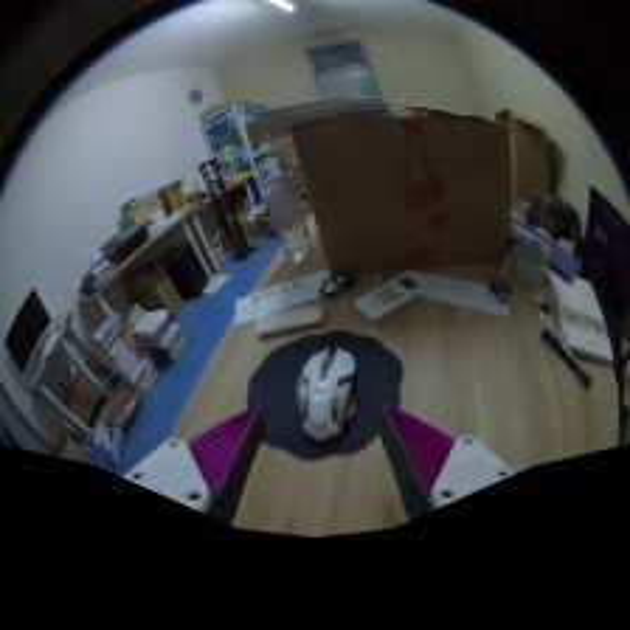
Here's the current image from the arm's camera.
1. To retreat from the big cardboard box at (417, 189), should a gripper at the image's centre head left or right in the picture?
left
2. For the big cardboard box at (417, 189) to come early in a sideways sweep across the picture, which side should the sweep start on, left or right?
right
